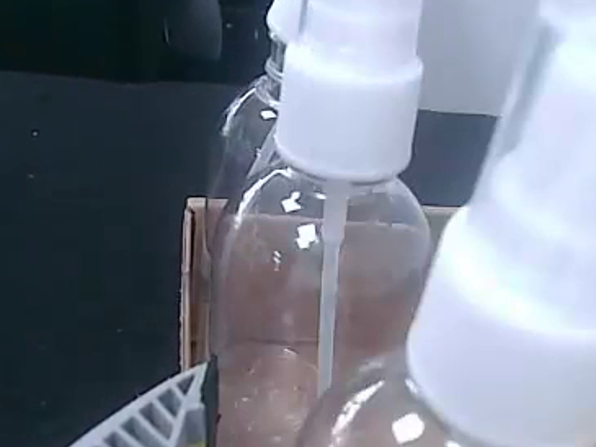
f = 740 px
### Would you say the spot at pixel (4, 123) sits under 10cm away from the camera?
No.

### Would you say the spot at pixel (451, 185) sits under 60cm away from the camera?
Yes.

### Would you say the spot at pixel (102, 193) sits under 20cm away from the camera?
No.

